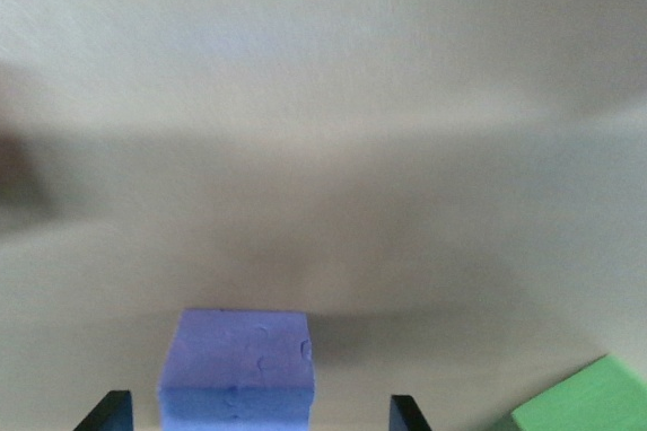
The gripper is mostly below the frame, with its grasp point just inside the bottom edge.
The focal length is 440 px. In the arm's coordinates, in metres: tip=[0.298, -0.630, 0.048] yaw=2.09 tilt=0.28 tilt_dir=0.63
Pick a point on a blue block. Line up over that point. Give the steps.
Blue block: at (236, 379)
Where the gripper would land: (261, 417)
Gap right in the image ≈ -0.008 m
Gap up in the image ≈ 0.017 m
Image right, in the arm's axes = (cos(yaw), sin(yaw)) = (cos(2.09), sin(2.09)) = (-0.496, 0.868)
Image up, in the arm's axes = (-sin(yaw), cos(yaw)) = (-0.868, -0.496)
Move = gap right × image right + gap up × image up = -0.008 × (-0.496, 0.868) + 0.017 × (-0.868, -0.496) = (-0.011, -0.015) m
Goal = tip + move = (0.298, -0.630) + (-0.011, -0.015) = (0.287, -0.645) m
Distance to move = √((-0.011)² + (-0.015)²) = 0.019 m
Already lined up (within 0.02 m)? 0.019 < 0.02, so yes
